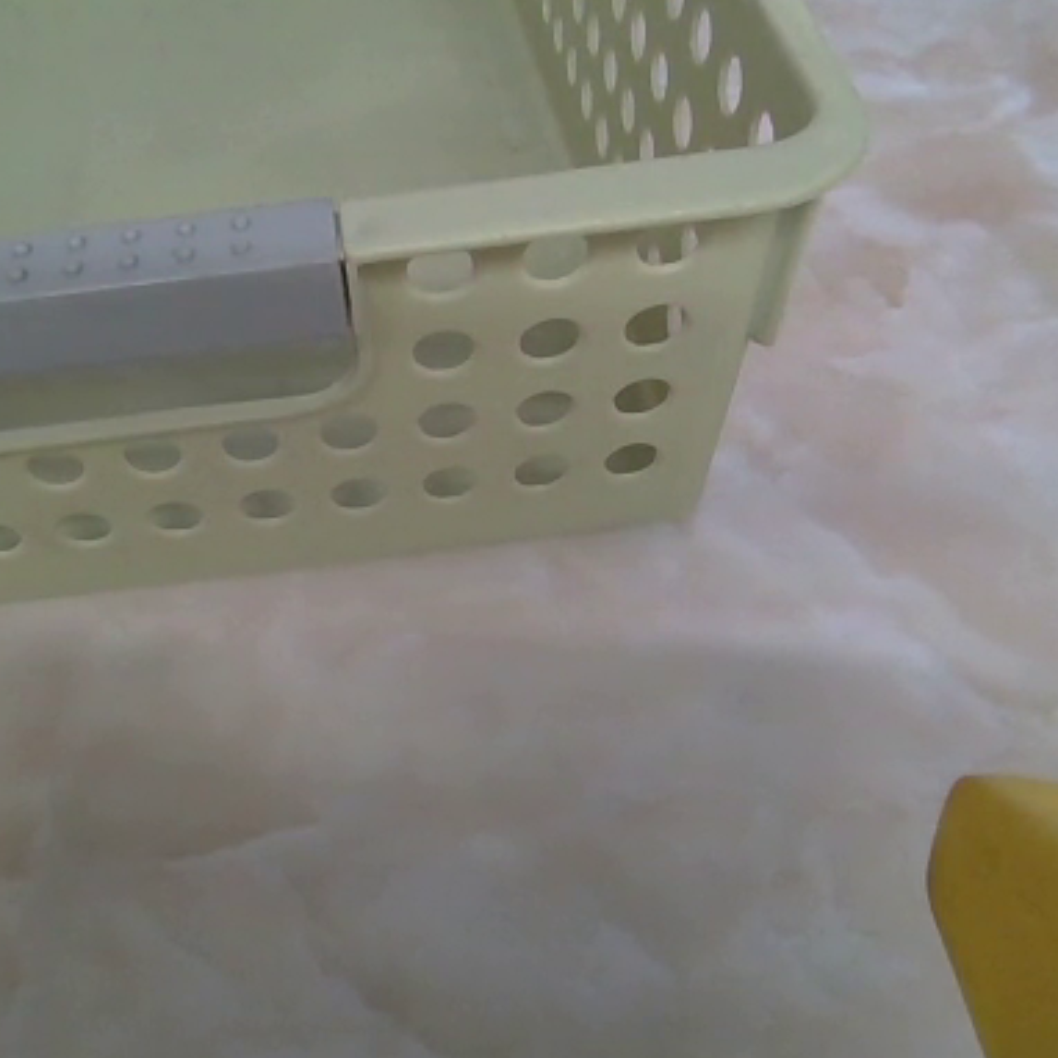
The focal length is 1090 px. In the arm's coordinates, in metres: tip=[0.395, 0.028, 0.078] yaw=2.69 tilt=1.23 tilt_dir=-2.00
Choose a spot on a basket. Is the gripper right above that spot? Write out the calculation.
Basket: pixel (563, 228)
Spot straight below the gripper: (416, 1045)
Offset right in the picture ≈ 0.020 m
Offset up in the picture ≈ 0.061 m
Picture right, in the arm's axes = (cos(yaw), sin(yaw)) = (cos(2.69), sin(2.69)) = (-0.900, 0.436)
Picture up, in the arm's axes = (-sin(yaw), cos(yaw)) = (-0.436, -0.900)
Move = offset right × picture right + offset up × picture up = 0.020 × (-0.900, 0.436) + 0.061 × (-0.436, -0.900) = (-0.045, -0.046) m
Goal = tip + move = (0.395, 0.028) + (-0.045, -0.046) = (0.350, -0.018) m
Length of the move = √((-0.045)² + (-0.046)²) = 0.064 m
Lined up (within 0.02 m)? 0.064 ≥ 0.02, so no
